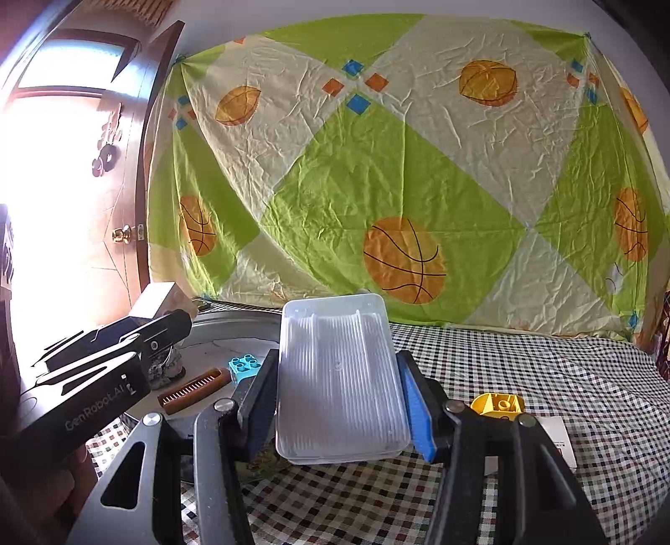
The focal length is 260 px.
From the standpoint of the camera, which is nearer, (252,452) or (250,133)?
(252,452)

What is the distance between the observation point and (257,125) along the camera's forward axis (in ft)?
1.546

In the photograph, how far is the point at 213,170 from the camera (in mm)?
547

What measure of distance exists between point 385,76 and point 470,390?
559mm

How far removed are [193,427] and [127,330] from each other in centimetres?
12.4

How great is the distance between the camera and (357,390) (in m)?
0.099

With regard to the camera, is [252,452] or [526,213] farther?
[526,213]

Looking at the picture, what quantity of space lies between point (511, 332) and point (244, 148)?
0.689 metres

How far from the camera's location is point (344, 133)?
42.6 cm

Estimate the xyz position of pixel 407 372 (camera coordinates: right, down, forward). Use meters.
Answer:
(0.028, 0.034, 0.098)

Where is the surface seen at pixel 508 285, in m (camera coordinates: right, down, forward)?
(0.313, -0.006, 0.399)

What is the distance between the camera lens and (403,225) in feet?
1.429

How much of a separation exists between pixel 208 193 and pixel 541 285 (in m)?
0.766

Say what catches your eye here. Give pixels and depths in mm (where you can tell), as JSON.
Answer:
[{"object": "brown comb", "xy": [195, 390], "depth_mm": 242}, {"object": "checked tablecloth", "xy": [545, 369], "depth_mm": 291}, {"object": "tray", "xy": [235, 323], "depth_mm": 382}, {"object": "white card", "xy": [561, 440]}, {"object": "clear ribbed plastic box", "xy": [339, 377]}, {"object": "yellow brick", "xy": [498, 405], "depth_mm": 193}]

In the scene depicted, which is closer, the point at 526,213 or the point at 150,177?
the point at 526,213

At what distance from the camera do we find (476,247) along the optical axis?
403mm

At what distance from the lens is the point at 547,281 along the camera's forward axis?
1.203 ft

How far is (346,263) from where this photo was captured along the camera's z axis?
489 mm
